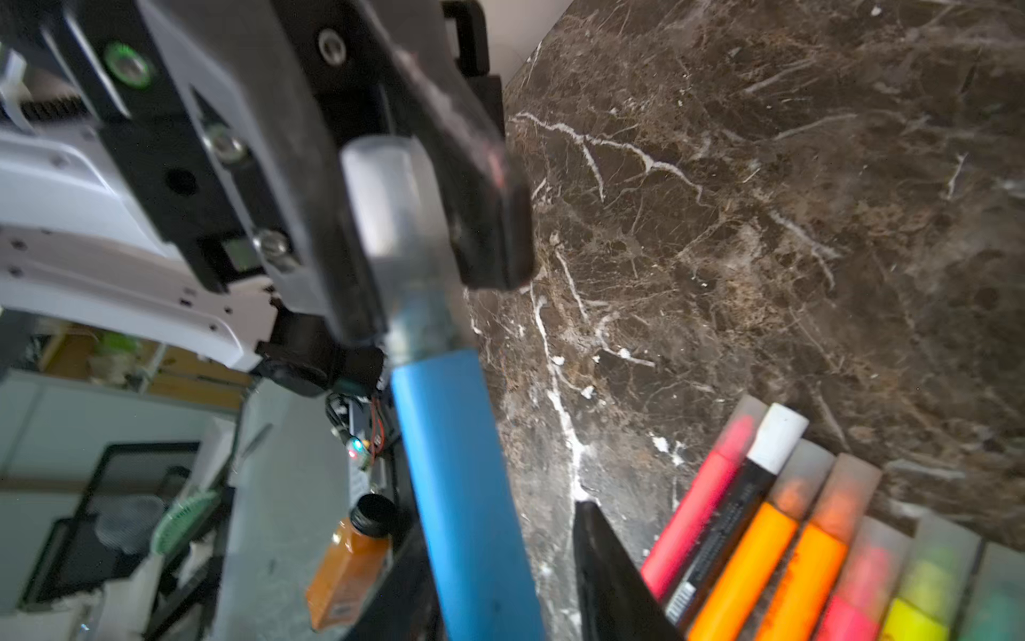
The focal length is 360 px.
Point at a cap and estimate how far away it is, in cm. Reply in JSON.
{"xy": [795, 488], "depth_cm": 17.7}
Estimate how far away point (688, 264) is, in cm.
25.9
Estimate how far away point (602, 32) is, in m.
0.416
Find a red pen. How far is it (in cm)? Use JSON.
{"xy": [667, 557], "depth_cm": 20.1}
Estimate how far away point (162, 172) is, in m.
0.093
